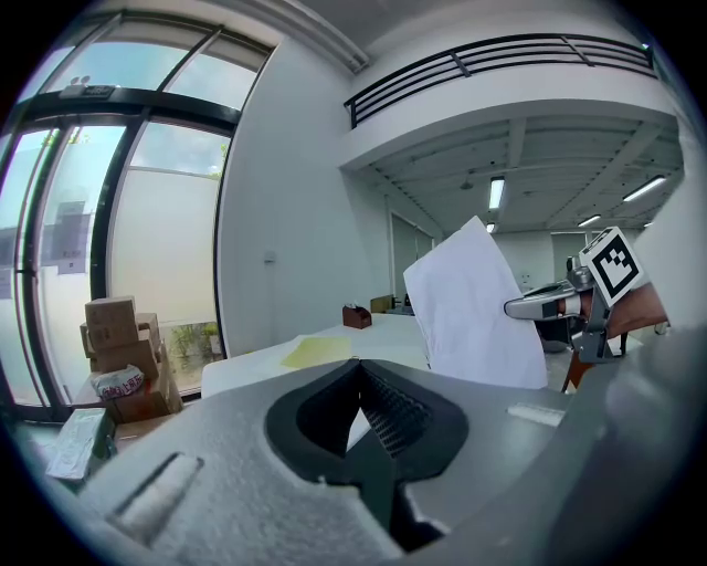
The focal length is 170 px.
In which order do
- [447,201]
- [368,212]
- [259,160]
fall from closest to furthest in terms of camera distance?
1. [259,160]
2. [368,212]
3. [447,201]

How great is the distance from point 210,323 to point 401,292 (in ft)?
10.441

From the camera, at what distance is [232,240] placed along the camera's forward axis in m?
1.005

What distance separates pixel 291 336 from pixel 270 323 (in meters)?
0.235

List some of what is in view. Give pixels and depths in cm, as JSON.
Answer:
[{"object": "paper", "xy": [470, 315], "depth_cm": 23.9}]

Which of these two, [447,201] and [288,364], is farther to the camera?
[447,201]

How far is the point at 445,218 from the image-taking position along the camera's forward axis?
413.8 centimetres

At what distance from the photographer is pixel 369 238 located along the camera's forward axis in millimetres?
2254

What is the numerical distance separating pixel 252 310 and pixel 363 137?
6.782 ft

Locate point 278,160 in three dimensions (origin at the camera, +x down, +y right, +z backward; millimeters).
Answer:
(-1058, -684, -1226)

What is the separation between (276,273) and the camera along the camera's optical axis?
1278 mm

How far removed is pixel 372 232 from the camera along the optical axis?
232.2cm

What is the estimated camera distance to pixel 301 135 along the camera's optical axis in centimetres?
136.1

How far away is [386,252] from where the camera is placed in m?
2.605

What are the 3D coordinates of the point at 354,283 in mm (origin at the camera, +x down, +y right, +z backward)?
(50, -20, -1996)

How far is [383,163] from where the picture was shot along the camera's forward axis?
2090mm

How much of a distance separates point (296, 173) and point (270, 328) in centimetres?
142.0

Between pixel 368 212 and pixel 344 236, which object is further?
pixel 368 212
